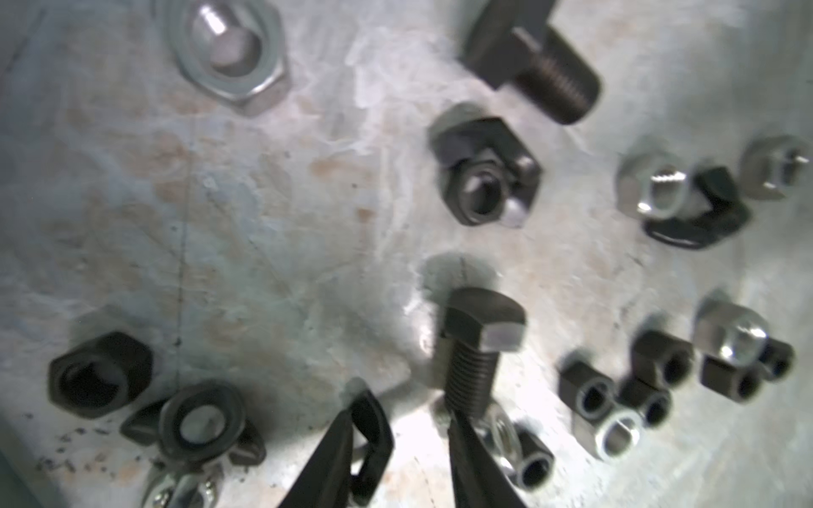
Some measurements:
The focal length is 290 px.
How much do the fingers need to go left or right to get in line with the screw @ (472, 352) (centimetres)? 2.4 centimeters to the right or so.
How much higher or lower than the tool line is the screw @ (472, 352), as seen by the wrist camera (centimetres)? Estimate: 2.3 centimeters up.
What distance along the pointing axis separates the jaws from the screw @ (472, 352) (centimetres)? Roughly 0.7 centimeters.
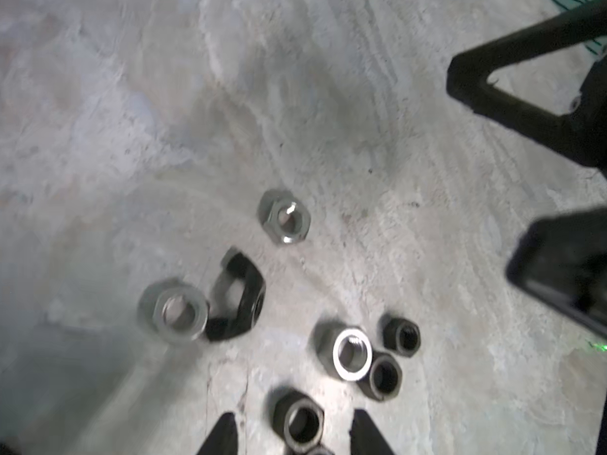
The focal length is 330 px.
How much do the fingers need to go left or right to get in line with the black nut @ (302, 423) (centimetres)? 0.4 centimeters to the right or so.
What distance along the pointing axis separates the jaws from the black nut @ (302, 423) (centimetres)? Roughly 3.8 centimeters.
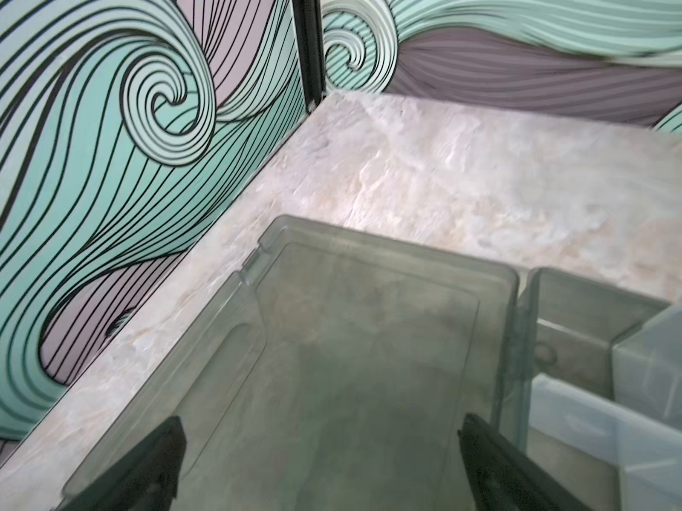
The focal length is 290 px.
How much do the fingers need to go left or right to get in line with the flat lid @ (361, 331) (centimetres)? 3.1 centimeters to the right or so.
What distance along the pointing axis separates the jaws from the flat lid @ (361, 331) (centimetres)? Roughly 10.8 centimeters.
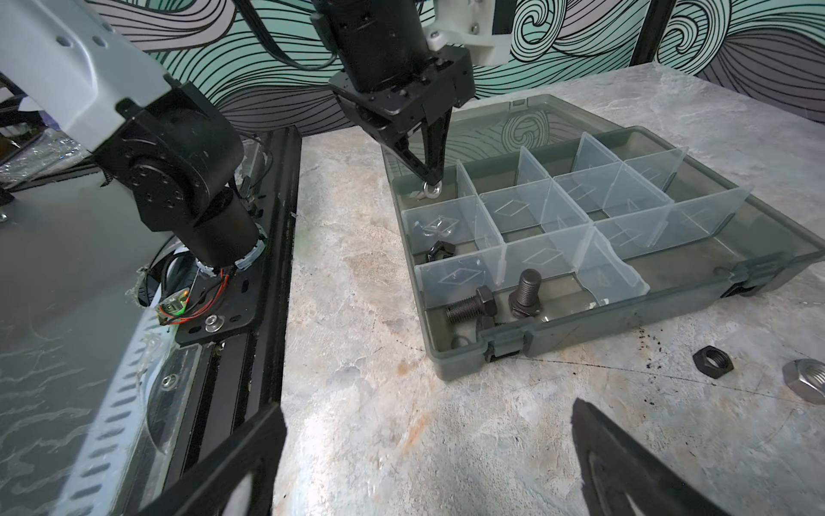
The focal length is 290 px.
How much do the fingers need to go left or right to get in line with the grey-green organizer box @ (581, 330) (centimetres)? 11.2 centimeters to the right or so.
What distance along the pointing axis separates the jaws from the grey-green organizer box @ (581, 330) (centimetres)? Roughly 9.7 centimeters.
